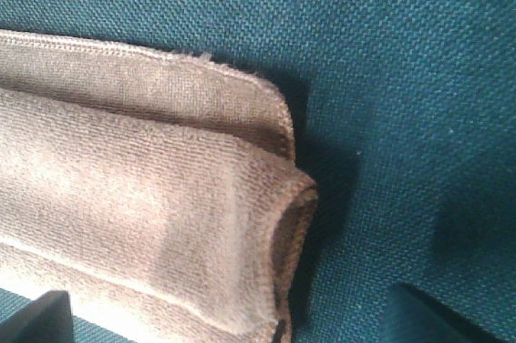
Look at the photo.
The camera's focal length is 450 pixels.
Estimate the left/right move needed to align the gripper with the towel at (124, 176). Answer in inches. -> Maybe 1.2 in left.
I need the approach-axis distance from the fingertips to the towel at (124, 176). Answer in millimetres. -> 37 mm.
